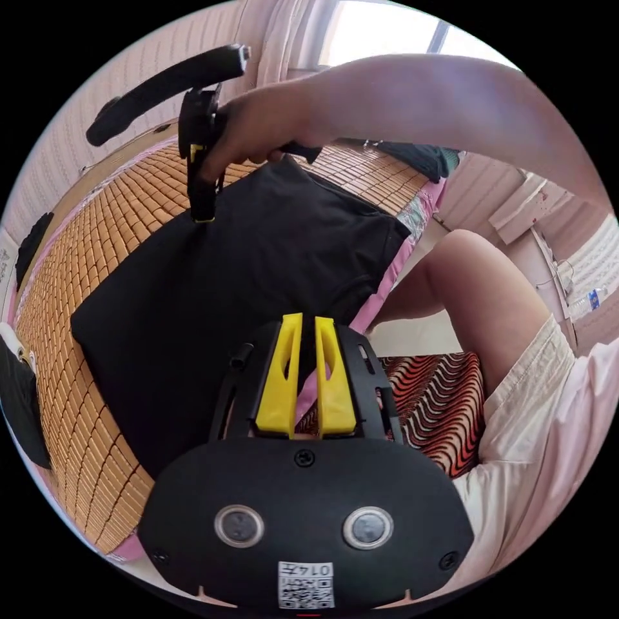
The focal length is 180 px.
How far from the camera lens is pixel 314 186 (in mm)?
278

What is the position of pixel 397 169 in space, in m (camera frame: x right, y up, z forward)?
(0.281, 0.480, 0.448)

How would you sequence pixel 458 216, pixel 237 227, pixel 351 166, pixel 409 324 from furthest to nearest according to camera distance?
pixel 458 216, pixel 409 324, pixel 351 166, pixel 237 227

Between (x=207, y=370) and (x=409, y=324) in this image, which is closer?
(x=207, y=370)

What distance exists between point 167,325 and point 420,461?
223mm

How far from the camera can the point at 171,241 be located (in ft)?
0.637

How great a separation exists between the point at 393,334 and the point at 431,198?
65.5cm

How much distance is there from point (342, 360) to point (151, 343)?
195 mm

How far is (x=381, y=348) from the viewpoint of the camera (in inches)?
33.55

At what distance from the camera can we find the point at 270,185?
0.861 ft

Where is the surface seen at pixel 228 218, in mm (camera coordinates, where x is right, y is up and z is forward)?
(-120, 137, 220)

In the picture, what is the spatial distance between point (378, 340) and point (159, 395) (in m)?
0.873

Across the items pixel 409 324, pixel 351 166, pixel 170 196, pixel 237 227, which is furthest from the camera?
pixel 409 324

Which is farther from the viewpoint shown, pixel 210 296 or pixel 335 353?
pixel 210 296

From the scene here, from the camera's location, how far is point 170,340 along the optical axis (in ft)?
0.495

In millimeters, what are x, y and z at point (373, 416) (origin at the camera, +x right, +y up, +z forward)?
(24, -40, 62)

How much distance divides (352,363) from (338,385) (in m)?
0.014

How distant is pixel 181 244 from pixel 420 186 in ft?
2.158

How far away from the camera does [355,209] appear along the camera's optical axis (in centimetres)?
28.1

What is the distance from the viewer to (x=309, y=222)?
0.773 feet

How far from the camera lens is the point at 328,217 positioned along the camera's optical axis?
24.8cm

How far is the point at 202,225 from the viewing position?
0.210m

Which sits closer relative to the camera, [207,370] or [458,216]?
[207,370]
